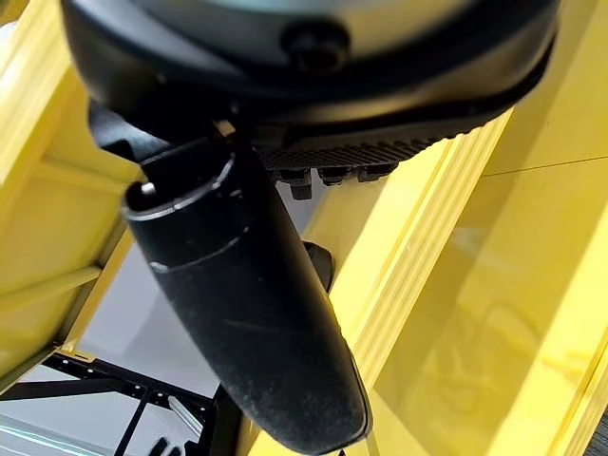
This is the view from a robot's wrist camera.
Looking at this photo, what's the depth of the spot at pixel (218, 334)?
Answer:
The spot at pixel (218, 334) sits about 0.070 meters away.
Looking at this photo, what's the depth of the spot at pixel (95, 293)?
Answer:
The spot at pixel (95, 293) sits about 0.630 meters away.
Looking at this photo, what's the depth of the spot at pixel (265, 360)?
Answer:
The spot at pixel (265, 360) sits about 0.074 meters away.
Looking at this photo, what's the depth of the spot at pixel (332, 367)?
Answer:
The spot at pixel (332, 367) sits about 0.081 meters away.
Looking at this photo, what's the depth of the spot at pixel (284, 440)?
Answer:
The spot at pixel (284, 440) sits about 0.088 meters away.
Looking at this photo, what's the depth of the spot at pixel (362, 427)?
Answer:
The spot at pixel (362, 427) sits about 0.095 meters away.
